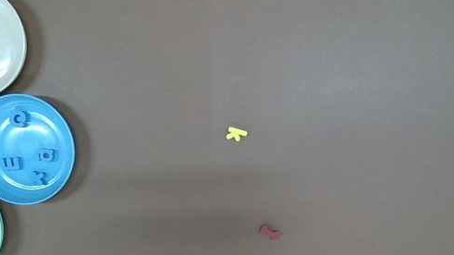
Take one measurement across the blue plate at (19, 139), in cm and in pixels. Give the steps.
Actual size ≈ 19.7 cm
Edges: (21, 94), (21, 203)
Apparent size = 203 − 94 = 109 px
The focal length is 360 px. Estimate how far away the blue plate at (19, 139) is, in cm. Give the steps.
Depth = focal length × actual size ÷ apparent size = 360 × 19.7 ÷ 109 = 65.1 cm
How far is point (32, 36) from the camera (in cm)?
63.6
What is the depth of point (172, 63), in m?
0.624
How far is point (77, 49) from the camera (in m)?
0.633
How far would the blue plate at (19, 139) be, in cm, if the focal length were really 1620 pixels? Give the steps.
Depth = focal length × actual size ÷ apparent size = 1620 × 19.7 ÷ 109 = 292.8 cm
